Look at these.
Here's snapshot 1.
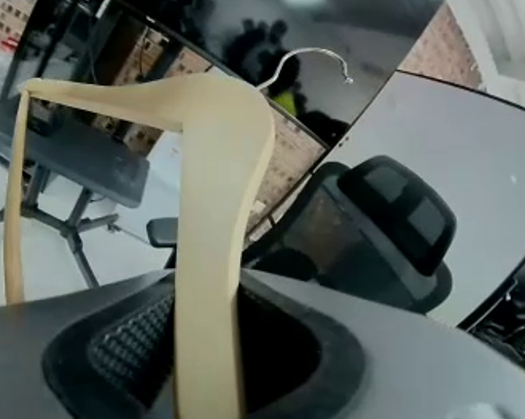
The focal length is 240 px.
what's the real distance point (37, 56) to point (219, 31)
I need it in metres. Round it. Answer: Straight-line distance, point (37, 56) to point (219, 31): 0.75 m.
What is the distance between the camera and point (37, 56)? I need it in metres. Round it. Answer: The distance between the camera and point (37, 56) comes out to 0.50 m.
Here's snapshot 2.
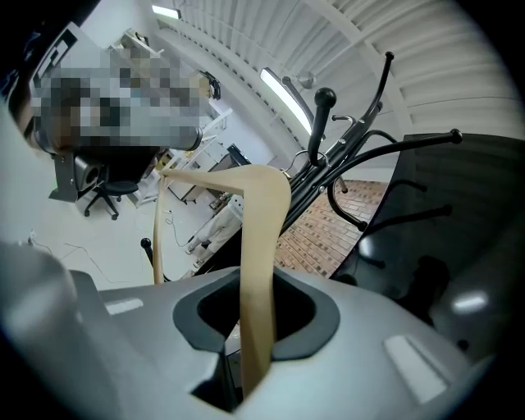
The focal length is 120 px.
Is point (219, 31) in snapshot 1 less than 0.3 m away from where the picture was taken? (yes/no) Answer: no
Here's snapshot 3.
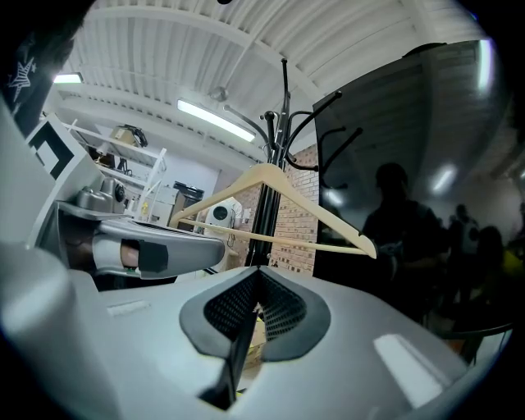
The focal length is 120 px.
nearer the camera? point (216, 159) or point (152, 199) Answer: In the depth comparison of point (216, 159) and point (152, 199), the closer one is point (152, 199).
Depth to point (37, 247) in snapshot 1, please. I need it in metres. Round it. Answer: Looking through the camera, point (37, 247) in snapshot 1 is about 0.66 m away.
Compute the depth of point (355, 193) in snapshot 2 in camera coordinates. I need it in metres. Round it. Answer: Seen from the camera, point (355, 193) in snapshot 2 lies at a depth of 1.14 m.
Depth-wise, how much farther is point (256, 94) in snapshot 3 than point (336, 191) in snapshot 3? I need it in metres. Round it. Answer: The depth gap between point (336, 191) in snapshot 3 and the farther point (256, 94) in snapshot 3 is 0.98 m.
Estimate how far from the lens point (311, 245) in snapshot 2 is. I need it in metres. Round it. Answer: Point (311, 245) in snapshot 2 has a depth from the camera of 1.13 m.
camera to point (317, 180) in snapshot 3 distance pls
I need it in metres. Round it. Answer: From where the picture was taken, point (317, 180) in snapshot 3 is about 1.25 m away.
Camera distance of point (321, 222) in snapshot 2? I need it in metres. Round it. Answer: From the lens, point (321, 222) in snapshot 2 is about 1.25 m away.
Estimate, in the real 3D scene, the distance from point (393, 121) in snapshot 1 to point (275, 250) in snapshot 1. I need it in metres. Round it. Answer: The distance of point (393, 121) in snapshot 1 from point (275, 250) in snapshot 1 is about 0.92 m.
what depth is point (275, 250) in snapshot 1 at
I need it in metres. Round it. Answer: The distance between the lens and point (275, 250) in snapshot 1 is 0.73 m.
